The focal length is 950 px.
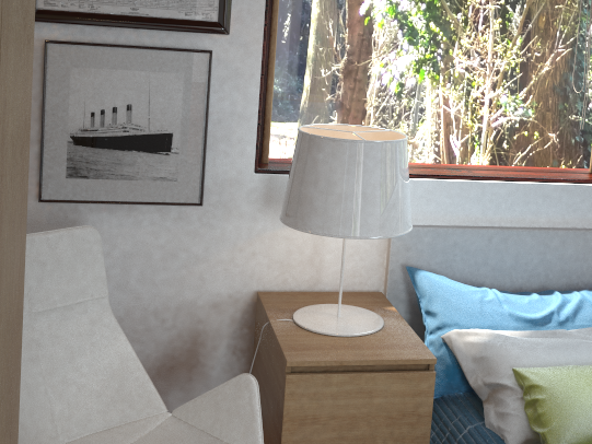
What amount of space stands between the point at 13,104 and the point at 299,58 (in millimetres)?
1974

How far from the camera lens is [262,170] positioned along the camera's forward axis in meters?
3.17

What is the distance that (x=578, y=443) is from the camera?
8.48 ft

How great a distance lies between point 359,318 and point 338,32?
0.98m

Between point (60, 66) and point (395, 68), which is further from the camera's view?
point (395, 68)

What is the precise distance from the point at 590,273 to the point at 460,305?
632 millimetres

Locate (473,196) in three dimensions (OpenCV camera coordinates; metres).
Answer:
(0.62, -0.09, 3.30)

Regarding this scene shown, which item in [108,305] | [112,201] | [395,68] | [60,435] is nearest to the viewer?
[60,435]

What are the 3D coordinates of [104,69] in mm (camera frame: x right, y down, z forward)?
(-587, -472, 2950)

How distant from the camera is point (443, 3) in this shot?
10.7ft

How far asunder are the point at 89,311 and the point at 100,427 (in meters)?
0.32

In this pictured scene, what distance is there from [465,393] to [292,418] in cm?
65

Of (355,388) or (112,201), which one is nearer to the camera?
(355,388)

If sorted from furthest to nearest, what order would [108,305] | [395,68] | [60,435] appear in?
[395,68] → [108,305] → [60,435]

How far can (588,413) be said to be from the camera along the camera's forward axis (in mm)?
2615

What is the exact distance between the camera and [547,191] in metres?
3.35

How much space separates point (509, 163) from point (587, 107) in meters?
0.36

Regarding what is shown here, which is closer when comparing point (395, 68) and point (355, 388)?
point (355, 388)

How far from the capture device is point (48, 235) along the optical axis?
2692 millimetres

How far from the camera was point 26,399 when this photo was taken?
102 inches

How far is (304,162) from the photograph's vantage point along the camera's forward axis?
9.08 ft

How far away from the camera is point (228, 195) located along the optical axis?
10.3 ft

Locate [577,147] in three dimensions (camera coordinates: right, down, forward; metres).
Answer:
(1.05, -0.28, 3.48)
